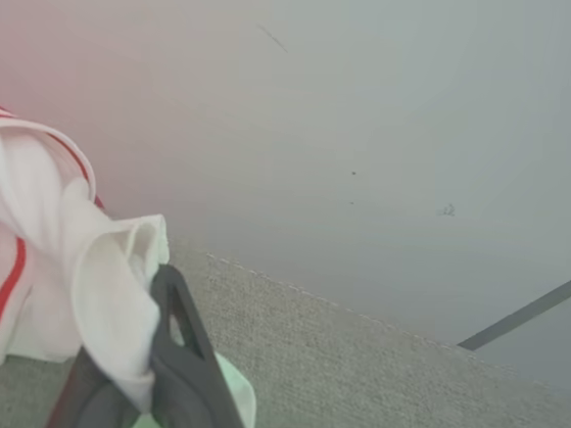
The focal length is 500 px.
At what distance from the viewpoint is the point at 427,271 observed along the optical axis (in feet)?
1.320

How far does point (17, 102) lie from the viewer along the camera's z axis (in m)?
0.292

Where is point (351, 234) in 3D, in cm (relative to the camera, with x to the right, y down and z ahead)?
(4.3, 1.4, 37.7)

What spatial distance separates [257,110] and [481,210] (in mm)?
153

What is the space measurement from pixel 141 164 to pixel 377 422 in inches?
8.17

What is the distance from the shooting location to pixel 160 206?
0.362m

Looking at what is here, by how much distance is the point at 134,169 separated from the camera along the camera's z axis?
335 millimetres

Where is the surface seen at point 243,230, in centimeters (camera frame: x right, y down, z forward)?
(-3.1, 1.2, 37.8)

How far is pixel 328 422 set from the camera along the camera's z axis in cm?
20.1

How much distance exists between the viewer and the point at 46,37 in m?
0.259

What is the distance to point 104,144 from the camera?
31.9 centimetres

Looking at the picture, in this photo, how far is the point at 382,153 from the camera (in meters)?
0.319

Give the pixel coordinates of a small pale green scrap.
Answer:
(241, 398)

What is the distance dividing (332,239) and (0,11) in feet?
0.865

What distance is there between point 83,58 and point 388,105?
0.171 metres
